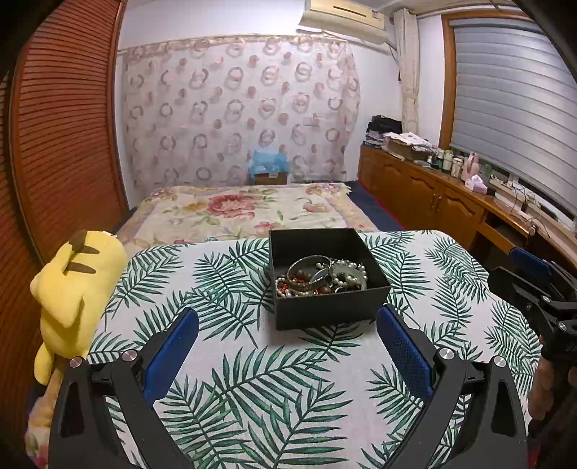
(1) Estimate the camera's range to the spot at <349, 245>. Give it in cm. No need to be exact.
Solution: About 33cm from the camera.
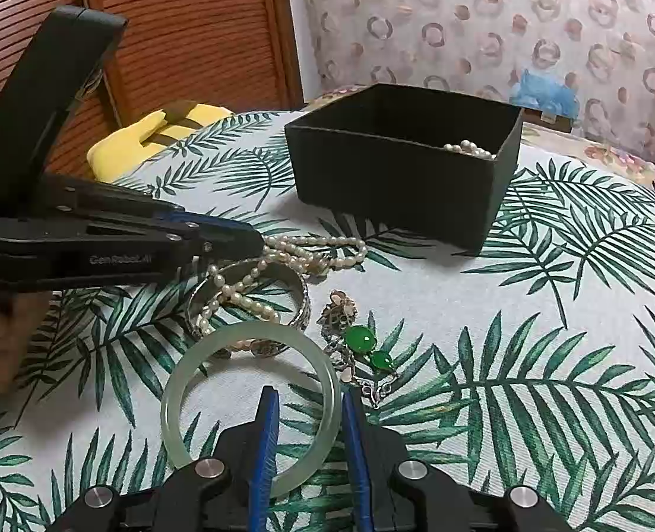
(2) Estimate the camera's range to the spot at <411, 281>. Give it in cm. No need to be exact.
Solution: About 18cm from the camera.
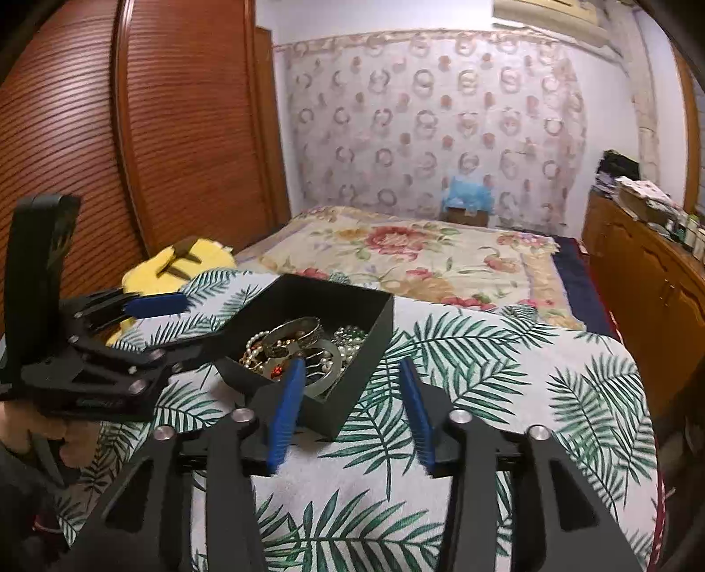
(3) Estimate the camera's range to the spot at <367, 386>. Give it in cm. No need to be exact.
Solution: About 23cm from the camera.
